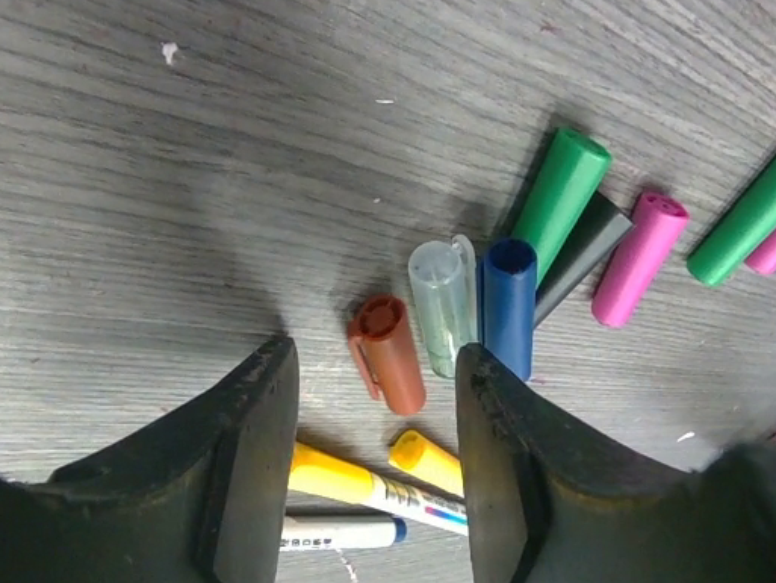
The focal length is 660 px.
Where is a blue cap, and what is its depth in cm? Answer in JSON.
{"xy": [509, 306], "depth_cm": 13.8}
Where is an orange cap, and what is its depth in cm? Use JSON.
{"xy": [389, 356], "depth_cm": 15.0}
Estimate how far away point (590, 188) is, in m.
0.133
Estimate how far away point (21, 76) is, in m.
0.087
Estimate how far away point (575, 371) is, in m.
0.216
